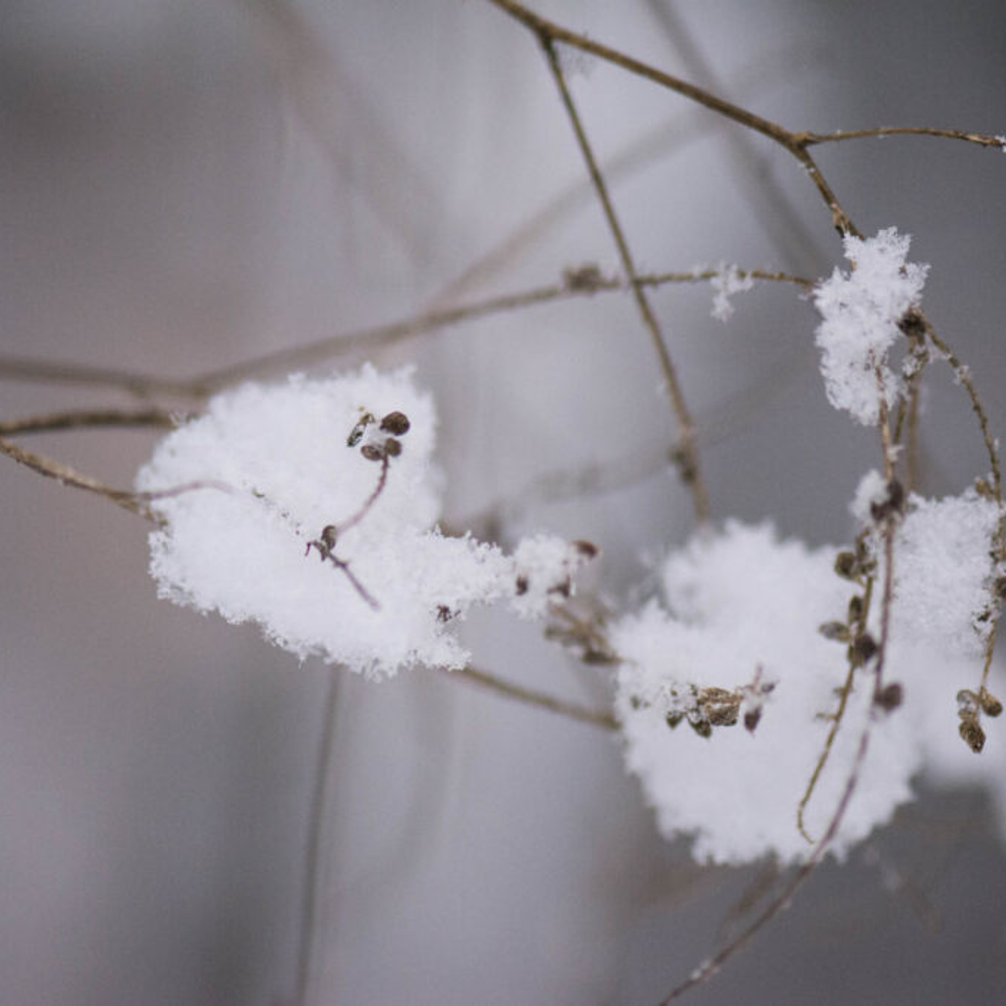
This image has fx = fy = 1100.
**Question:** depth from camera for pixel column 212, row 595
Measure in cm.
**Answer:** ~9.8 cm

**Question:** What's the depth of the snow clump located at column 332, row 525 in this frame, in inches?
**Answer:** ~4.0 in

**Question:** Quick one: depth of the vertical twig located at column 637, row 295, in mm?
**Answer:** ~112 mm

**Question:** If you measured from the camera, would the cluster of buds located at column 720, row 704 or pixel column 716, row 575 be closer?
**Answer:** the cluster of buds located at column 720, row 704

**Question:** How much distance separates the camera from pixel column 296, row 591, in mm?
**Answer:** ~100 mm

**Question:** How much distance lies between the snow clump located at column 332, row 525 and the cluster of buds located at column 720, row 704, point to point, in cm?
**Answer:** ~3.9 cm

